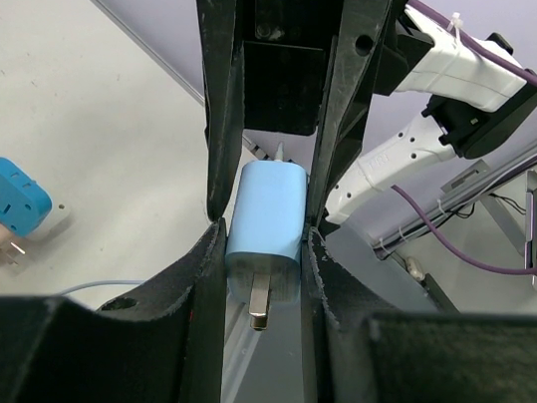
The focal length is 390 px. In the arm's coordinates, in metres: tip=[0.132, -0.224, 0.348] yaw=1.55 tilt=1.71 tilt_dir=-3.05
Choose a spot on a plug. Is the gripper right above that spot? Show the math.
Plug: at (12, 199)
Spot straight below the gripper: (269, 233)
Gap right in the picture ≈ -0.107 m
Gap up in the picture ≈ 0.143 m
Picture right, in the arm's axes = (cos(yaw), sin(yaw)) = (cos(1.55), sin(1.55)) = (0.021, 1.000)
Picture up, in the arm's axes = (-sin(yaw), cos(yaw)) = (-1.000, 0.021)
Move = gap right * picture right + gap up * picture up = -0.107 * (0.021, 1.000) + 0.143 * (-1.000, 0.021) = (-0.145, -0.104) m
Target = tip + move = (0.132, -0.224) + (-0.145, -0.104) = (-0.013, -0.328) m
Distance to move = sqrt((-0.145)^2 + (-0.104)^2) = 0.178 m
Lined up (within 0.02 m)? 0.178 >= 0.02, so no
